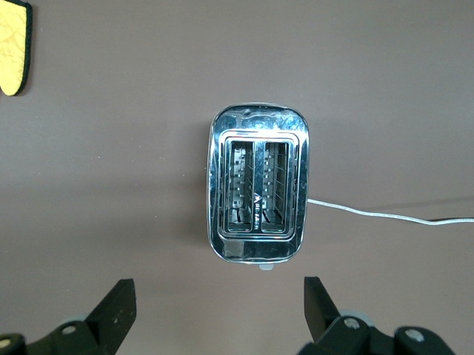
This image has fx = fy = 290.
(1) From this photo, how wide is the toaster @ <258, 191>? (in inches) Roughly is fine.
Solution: 6 inches
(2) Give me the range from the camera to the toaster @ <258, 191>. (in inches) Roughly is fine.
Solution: 17 inches
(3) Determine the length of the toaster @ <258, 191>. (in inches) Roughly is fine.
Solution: 10 inches
